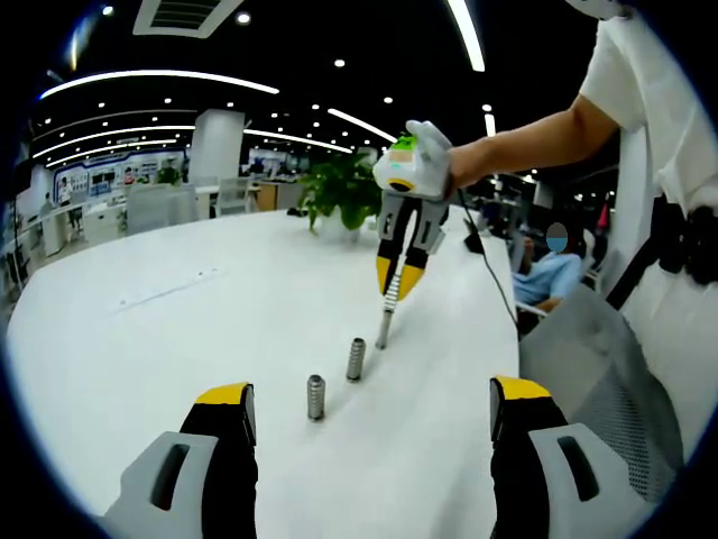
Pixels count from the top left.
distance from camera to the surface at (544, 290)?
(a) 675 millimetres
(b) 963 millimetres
b
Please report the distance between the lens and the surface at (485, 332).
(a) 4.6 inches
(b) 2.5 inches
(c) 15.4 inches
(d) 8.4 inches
c
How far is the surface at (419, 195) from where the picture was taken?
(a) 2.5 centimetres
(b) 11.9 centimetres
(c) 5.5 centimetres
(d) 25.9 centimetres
d
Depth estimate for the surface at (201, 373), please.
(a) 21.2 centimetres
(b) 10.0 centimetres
a
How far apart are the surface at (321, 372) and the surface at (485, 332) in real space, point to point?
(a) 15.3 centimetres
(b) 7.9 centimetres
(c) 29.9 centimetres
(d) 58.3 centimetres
c
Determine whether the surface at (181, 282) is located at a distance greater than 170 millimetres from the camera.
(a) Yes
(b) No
a
